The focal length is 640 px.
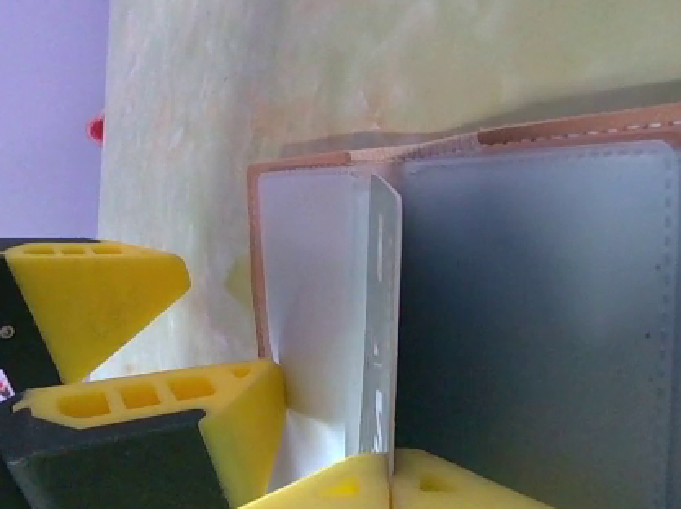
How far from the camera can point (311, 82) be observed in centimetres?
17.5

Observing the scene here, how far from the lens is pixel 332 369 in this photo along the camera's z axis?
14.9cm

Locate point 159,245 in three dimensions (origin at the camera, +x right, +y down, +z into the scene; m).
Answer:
(-0.097, -0.005, 0.346)

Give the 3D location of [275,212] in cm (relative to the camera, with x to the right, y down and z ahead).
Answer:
(-1.8, -1.2, 18.0)

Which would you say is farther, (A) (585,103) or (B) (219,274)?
(B) (219,274)

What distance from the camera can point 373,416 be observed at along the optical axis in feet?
0.411

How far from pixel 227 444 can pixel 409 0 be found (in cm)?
10.2

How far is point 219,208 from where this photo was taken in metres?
0.249

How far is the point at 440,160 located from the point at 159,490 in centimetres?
8.8

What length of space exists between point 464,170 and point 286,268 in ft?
0.252

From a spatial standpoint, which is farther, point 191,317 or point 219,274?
point 191,317

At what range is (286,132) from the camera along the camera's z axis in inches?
7.50

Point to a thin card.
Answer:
[382,297]

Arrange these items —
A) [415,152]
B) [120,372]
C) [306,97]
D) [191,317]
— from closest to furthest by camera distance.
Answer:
[415,152], [306,97], [191,317], [120,372]

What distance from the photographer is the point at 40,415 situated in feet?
0.439

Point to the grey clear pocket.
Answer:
(552,364)

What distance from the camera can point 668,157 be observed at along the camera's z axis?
0.074m

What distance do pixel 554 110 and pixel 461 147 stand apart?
0.019 meters

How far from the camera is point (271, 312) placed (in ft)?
0.596
